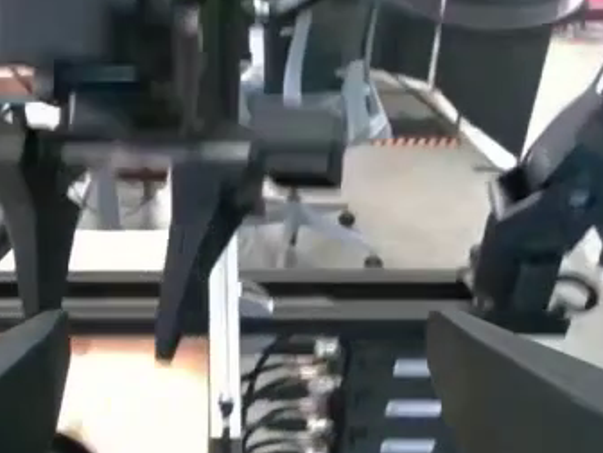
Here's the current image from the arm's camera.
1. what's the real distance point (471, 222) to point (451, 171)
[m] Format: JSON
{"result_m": 0.683}
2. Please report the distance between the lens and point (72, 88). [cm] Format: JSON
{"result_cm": 21.9}
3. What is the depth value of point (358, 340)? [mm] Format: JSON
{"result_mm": 476}
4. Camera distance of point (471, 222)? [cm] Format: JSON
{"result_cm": 279.8}
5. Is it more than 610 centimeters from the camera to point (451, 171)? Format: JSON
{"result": false}
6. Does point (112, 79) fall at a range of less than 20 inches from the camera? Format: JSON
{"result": true}
